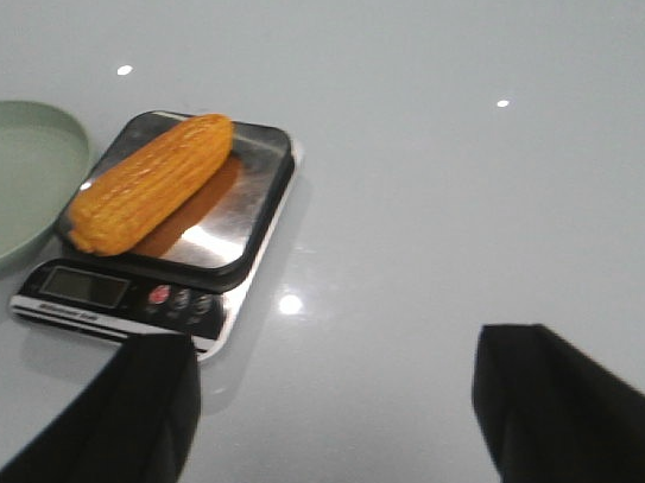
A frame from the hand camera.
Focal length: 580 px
Hey, which is nearer the camera, the surface at (195, 388) or the surface at (326, 18)?
the surface at (195, 388)
how far away is the surface at (183, 412) from the surface at (65, 87)
approximately 54.6 centimeters
Roughly how far is the surface at (399, 228) from the surface at (594, 197) in the actual scene?
approximately 14.8 centimeters
Say the depth of the surface at (321, 338).
approximately 37.4 centimeters
Identify whichever of the surface at (65, 87) and the surface at (594, 197) lies farther from the camera.
the surface at (65, 87)
In terms of distance from the camera, by what margin does the surface at (399, 228) exceed the surface at (183, 412)?
approximately 32.6 centimeters
I'd like to know the distance between the surface at (326, 18) and the surface at (321, 338).
approximately 39.2 centimeters
